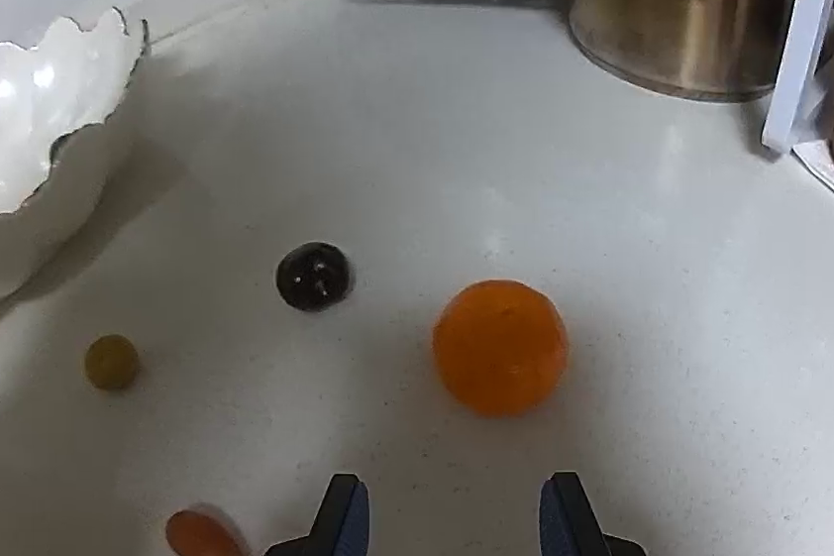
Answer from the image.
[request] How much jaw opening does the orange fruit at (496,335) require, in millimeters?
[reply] 43mm
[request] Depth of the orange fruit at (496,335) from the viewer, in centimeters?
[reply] The camera is 18.9cm from the orange fruit at (496,335).
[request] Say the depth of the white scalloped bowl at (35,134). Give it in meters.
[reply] I'd say 0.346m.
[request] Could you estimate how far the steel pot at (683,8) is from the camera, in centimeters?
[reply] Looks like 28.0cm.
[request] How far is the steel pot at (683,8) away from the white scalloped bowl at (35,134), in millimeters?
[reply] They're about 430mm apart.
